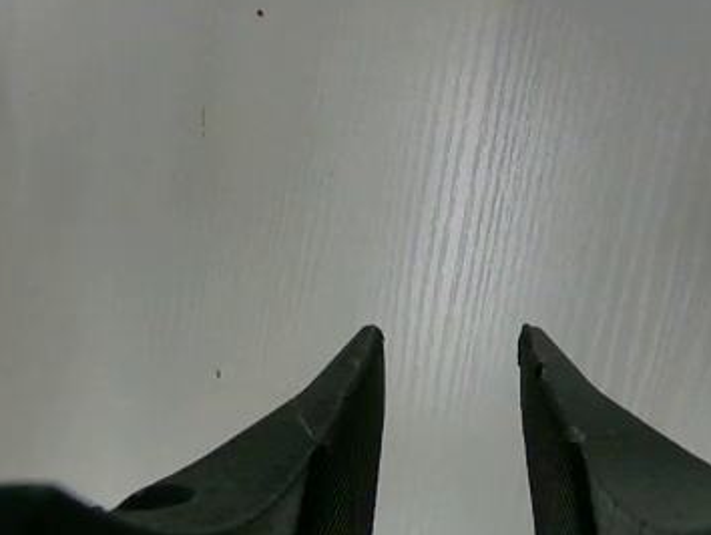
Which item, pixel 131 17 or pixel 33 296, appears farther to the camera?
pixel 33 296

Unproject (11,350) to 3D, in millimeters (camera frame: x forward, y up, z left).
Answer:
(373, -37, 152)

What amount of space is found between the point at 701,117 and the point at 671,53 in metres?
0.020

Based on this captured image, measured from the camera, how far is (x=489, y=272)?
0.829ft

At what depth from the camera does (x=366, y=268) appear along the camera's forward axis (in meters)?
0.275

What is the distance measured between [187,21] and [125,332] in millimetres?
129

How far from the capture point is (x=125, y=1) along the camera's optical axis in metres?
0.299

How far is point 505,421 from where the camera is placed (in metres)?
0.262

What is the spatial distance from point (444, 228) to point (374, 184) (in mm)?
29

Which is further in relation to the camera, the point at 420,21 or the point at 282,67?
the point at 282,67

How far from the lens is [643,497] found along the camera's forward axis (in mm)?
71

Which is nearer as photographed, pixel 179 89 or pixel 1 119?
pixel 179 89

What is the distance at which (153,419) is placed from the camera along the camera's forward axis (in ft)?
1.119

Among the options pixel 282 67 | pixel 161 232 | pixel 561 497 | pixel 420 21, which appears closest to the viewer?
pixel 561 497

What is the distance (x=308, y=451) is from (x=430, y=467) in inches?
7.82

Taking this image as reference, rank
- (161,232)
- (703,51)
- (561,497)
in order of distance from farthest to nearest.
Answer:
(161,232) → (703,51) → (561,497)

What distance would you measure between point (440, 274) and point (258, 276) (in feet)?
0.241

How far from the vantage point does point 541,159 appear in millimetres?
236

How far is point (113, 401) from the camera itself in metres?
0.350

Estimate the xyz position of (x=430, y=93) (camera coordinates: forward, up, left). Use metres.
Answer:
(0.249, 0.056, -0.024)

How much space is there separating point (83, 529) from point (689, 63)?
0.211 metres

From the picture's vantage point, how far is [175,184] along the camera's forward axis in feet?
1.007

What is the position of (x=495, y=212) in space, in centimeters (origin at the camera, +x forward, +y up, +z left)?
(24.7, 1.8, -4.5)
